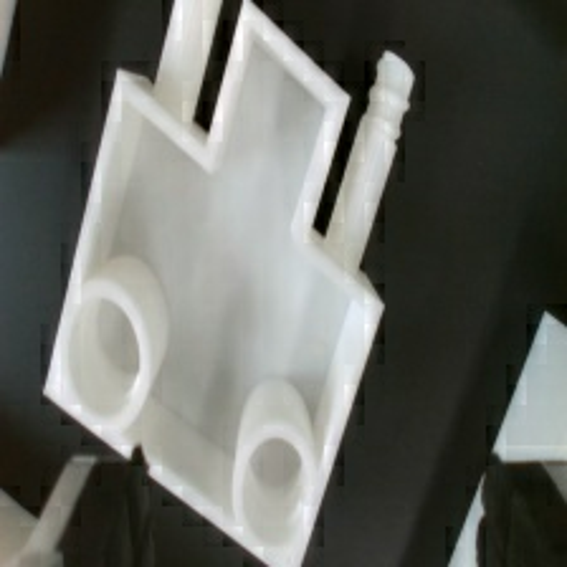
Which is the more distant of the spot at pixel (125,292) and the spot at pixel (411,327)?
spot at pixel (411,327)

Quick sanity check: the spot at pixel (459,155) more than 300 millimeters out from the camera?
No

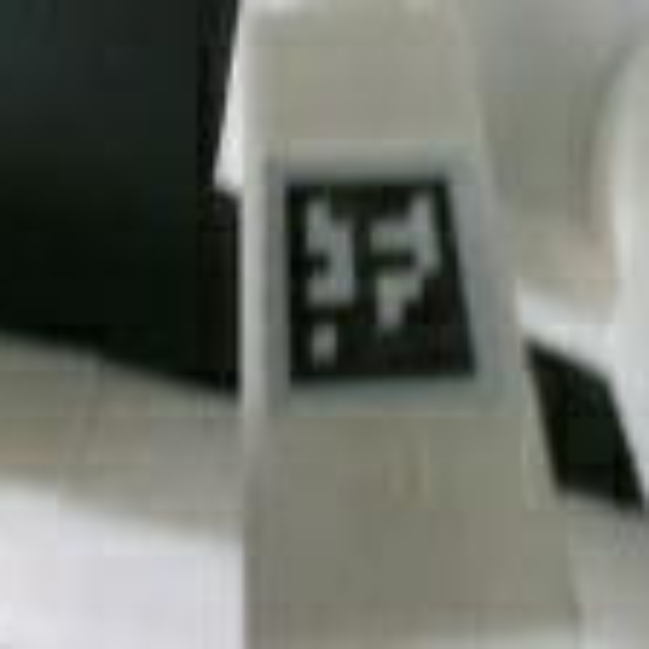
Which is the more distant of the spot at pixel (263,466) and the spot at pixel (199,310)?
spot at pixel (199,310)

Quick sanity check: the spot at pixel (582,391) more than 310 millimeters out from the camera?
No

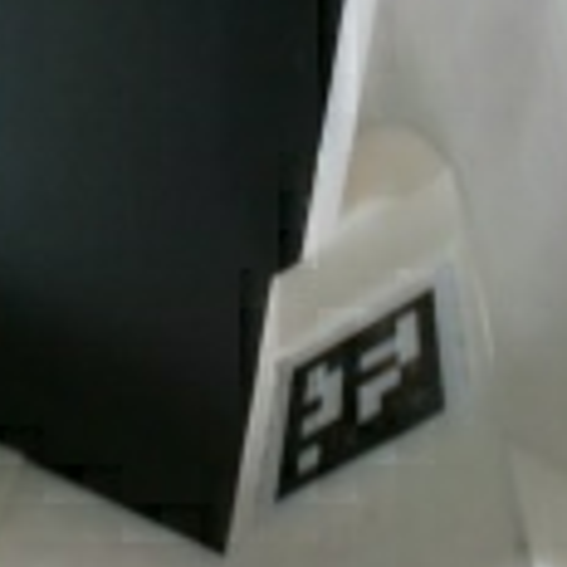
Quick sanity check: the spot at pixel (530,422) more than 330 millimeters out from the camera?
No

